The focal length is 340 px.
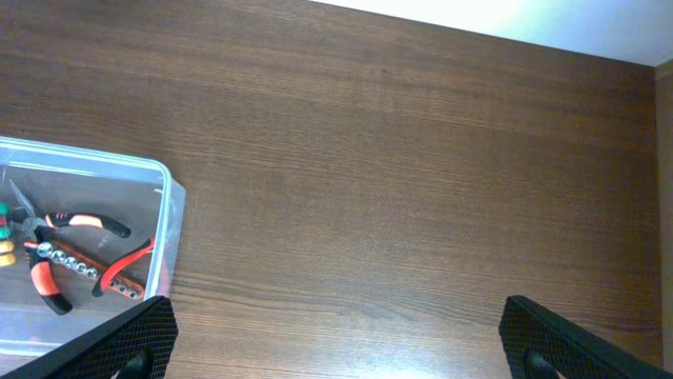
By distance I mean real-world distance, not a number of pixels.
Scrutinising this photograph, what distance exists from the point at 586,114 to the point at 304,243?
479 mm

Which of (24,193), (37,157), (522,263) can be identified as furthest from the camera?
(522,263)

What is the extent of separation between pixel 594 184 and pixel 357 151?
0.37 metres

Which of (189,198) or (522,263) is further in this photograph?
(522,263)

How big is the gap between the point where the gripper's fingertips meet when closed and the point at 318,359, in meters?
0.37

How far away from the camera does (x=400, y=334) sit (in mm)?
436

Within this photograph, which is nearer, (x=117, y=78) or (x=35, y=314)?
(x=35, y=314)

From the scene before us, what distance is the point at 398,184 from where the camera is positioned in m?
0.47

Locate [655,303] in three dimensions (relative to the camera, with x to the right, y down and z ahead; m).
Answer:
(0.471, 0.168, 0.495)

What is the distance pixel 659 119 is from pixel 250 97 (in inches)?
25.25

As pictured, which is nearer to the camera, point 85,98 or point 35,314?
point 35,314

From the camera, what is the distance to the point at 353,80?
479 mm

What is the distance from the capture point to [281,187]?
17.41 inches

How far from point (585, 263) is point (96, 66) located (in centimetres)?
72.0

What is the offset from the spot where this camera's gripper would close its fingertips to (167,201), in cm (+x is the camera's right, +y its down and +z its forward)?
(-16.0, -2.2, 23.4)

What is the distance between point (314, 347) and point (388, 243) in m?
0.16

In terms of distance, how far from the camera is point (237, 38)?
0.46 m

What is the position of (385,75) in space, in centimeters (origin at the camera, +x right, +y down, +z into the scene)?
(7.4, -16.1, 48.7)

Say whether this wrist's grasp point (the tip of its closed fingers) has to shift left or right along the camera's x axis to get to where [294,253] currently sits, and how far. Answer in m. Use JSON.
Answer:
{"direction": "left", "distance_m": 0.048}

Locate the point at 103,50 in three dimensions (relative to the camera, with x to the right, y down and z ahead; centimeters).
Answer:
(-29.6, -17.8, 43.6)

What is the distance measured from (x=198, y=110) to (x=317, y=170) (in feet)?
0.57

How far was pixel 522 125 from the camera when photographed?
0.51 meters

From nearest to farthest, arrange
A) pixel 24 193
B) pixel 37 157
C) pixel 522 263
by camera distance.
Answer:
pixel 37 157, pixel 24 193, pixel 522 263

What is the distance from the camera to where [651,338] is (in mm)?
486

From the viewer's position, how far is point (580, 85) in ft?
1.75

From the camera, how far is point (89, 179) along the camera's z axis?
0.41m

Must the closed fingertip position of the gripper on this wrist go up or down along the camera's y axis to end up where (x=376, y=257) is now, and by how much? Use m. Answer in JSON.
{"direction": "down", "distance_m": 0.055}
